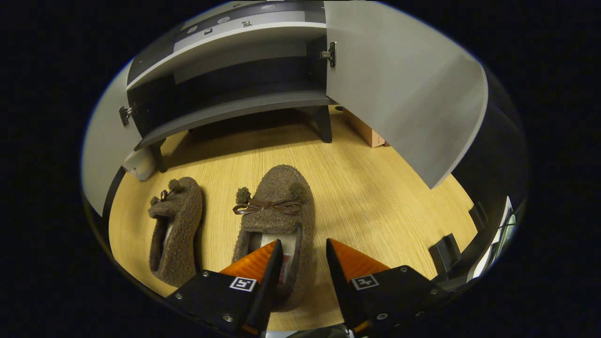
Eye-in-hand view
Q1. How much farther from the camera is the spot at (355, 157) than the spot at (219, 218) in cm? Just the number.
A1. 10.2

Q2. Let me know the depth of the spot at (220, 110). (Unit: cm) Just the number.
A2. 29.7

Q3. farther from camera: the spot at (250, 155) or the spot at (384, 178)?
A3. spot at (250, 155)

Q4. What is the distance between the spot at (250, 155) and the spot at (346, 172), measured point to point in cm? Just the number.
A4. 22.9

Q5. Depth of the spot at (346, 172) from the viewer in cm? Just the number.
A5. 30.1

